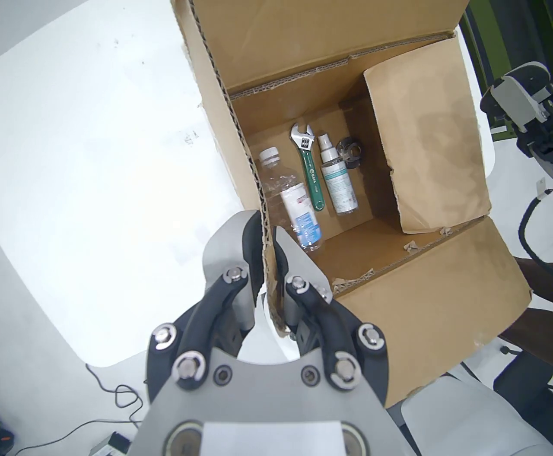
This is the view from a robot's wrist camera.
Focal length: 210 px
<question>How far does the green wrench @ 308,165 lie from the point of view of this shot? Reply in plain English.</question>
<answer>The green wrench @ 308,165 sits about 33.4 cm away.</answer>
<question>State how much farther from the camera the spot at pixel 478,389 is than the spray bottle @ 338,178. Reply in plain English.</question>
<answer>That's about 5.2 cm.</answer>
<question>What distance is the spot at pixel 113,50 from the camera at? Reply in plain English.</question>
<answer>Close to 29.9 cm.</answer>
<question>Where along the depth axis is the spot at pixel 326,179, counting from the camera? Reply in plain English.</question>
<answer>Close to 34.3 cm.</answer>
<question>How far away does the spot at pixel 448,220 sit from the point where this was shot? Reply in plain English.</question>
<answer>Estimated at 24.1 cm.</answer>
